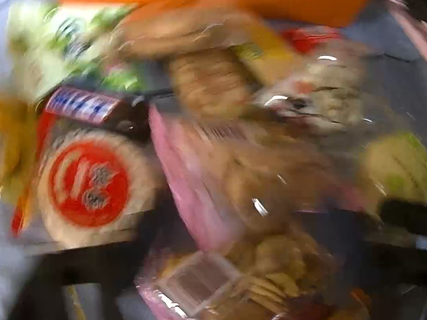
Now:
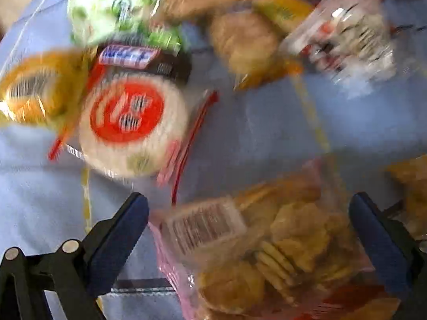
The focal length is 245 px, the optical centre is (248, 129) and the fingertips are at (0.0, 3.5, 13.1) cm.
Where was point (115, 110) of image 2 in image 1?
[76, 182]
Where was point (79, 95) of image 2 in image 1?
[32, 157]
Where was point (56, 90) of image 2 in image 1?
[6, 154]
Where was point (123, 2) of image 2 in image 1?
[73, 27]
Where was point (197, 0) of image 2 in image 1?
[161, 42]
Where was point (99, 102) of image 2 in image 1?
[56, 170]
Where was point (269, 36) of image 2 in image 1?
[237, 86]
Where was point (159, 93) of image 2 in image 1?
[121, 161]
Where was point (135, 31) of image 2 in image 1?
[88, 72]
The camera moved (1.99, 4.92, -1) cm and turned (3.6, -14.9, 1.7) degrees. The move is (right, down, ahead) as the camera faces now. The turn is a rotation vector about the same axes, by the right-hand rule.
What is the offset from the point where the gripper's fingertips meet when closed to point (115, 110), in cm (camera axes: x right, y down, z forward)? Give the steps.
In image 1: (76, 182)
Lens distortion: too large to triangulate
Depth by eye ≈ 13.2 cm
Right of the camera ≈ -8.1 cm
Down from the camera ≈ -1.2 cm
From the fingertips = (right, down, depth) - fingertips = (-8.1, -1.2, 13.2) - (0.0, 3.5, 13.1) = (-8.1, -4.7, 0.1) cm
Is that point where the fingertips would close? no
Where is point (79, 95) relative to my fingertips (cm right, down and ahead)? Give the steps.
In image 1: (32, 157)
Lens distortion: too large to triangulate
Depth by eye ≈ 13.5 cm
Right of the camera ≈ -11.4 cm
Down from the camera ≈ -2.3 cm
From the fingertips = (right, down, depth) - fingertips = (-11.4, -2.3, 13.5) - (0.0, 3.5, 13.1) = (-11.4, -5.8, 0.4) cm
Is that point where the fingertips would close? no
